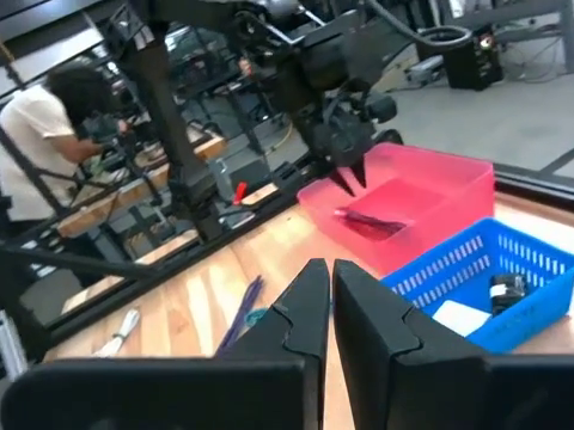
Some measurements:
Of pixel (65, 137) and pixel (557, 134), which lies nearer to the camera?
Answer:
Pixel (65, 137)
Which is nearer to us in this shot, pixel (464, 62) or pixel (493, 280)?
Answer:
Pixel (493, 280)
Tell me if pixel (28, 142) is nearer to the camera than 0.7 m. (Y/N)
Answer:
N
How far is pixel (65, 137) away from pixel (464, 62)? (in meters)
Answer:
3.08 m
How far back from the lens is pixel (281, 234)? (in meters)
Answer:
0.70 m
